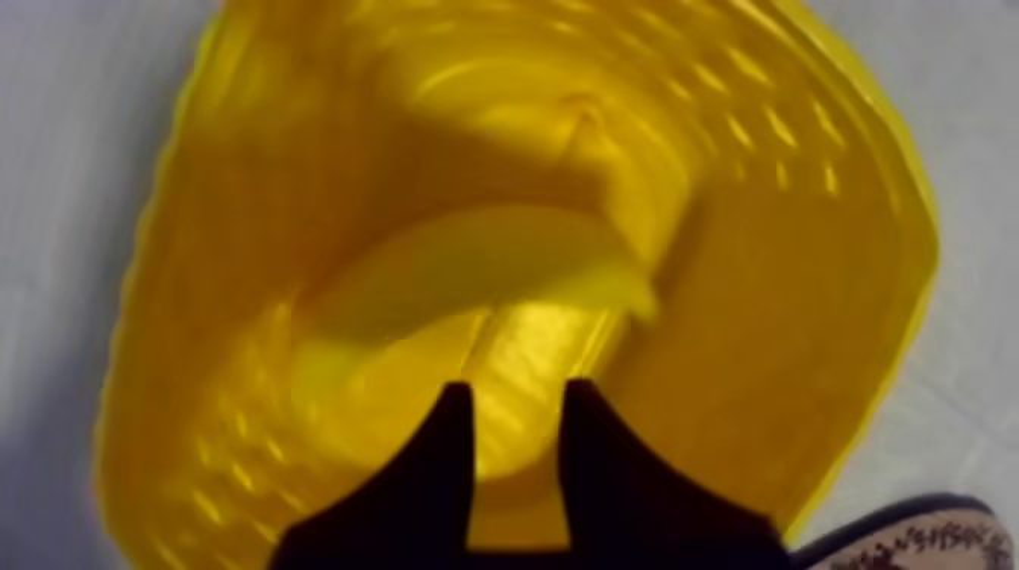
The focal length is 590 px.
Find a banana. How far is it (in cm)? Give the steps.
Location: (469, 281)
Edges: (293, 357), (623, 240)
Apparent span = √((623 - 293)² + (357 - 240)²) = 350 px
True span ≈ 13.6 cm
Distance from the camera = focal length · true span / apparent span = 590 · 13.6 / 350 = 22.9 cm
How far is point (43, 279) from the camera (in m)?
0.23
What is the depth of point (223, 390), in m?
0.19
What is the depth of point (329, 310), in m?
0.21
